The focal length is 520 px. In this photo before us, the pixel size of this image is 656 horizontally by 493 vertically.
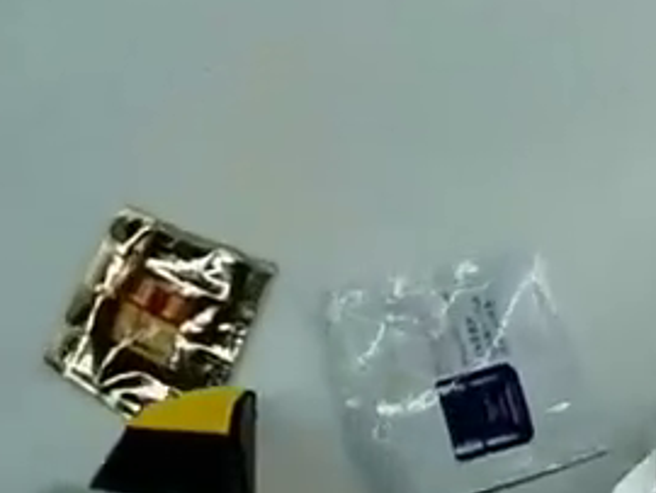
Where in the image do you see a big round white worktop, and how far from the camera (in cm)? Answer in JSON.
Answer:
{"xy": [479, 32], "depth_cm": 18.2}

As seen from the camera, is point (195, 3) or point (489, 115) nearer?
point (489, 115)

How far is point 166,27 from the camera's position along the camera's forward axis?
0.716 feet

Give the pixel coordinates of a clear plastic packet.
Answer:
[455,384]

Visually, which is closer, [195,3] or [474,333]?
[474,333]

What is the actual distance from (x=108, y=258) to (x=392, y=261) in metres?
0.099

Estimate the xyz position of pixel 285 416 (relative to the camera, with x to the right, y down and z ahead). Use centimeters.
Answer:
(-1.4, 4.7, 13.9)

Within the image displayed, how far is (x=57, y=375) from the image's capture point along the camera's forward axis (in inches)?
6.18

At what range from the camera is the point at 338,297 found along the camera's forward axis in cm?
15.0

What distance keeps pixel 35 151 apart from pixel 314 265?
14.4cm

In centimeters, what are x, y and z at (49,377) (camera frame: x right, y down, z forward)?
(-10.0, 4.9, 15.7)

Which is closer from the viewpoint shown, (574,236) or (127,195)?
(574,236)

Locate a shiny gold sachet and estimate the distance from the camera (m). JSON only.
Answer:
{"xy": [159, 307], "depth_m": 0.159}

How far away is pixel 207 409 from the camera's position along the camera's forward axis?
0.105 metres

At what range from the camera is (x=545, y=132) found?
0.519 feet

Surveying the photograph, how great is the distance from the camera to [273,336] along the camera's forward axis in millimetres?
149

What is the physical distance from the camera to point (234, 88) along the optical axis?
192 millimetres

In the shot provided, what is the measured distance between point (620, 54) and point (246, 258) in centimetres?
15.9

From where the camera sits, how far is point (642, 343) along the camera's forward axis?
12.4 centimetres

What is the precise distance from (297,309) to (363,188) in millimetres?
44
